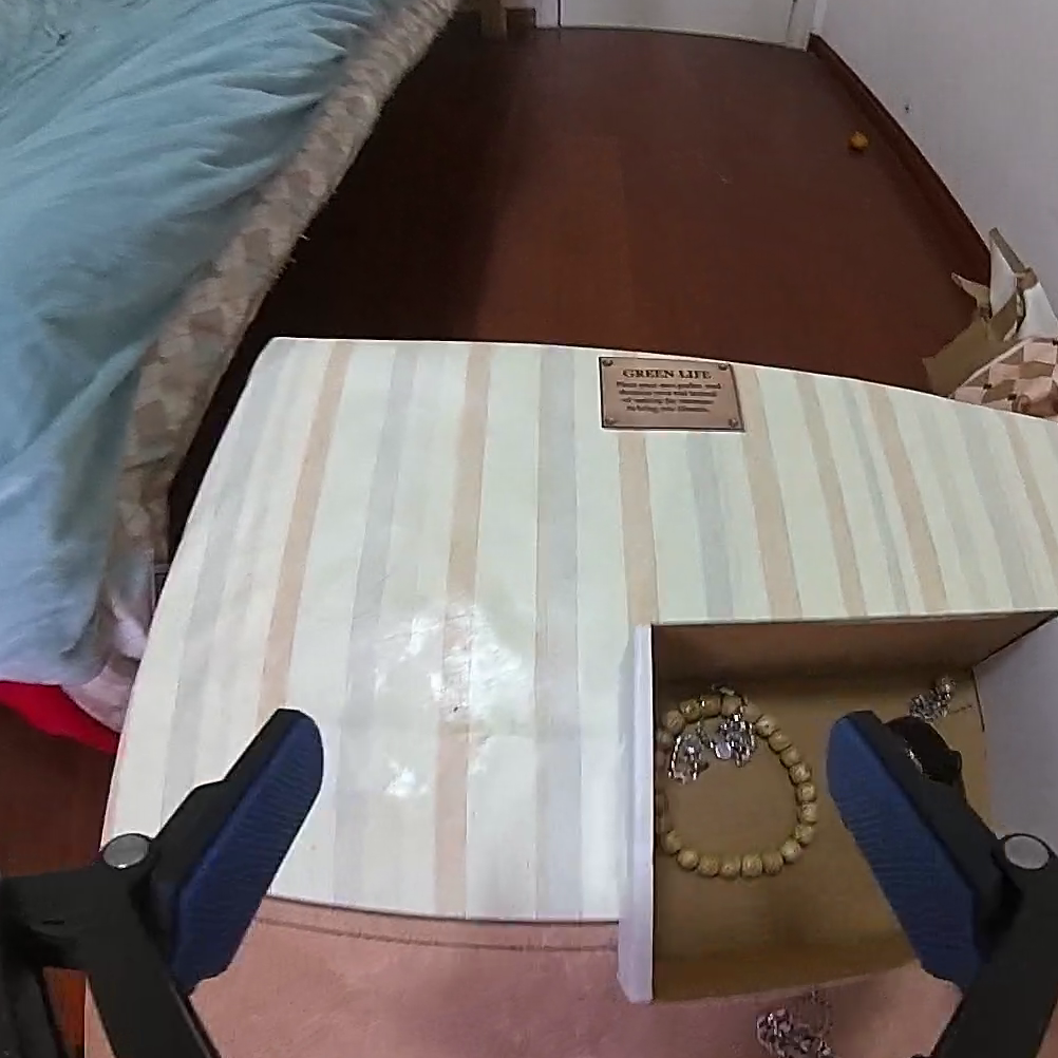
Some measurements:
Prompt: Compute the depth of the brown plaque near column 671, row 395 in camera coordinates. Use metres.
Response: roughly 0.335 metres

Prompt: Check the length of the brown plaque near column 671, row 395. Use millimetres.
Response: roughly 75 millimetres

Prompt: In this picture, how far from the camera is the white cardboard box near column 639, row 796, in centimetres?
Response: roughly 17.6 centimetres

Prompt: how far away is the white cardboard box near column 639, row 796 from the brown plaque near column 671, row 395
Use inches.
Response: roughly 8.6 inches

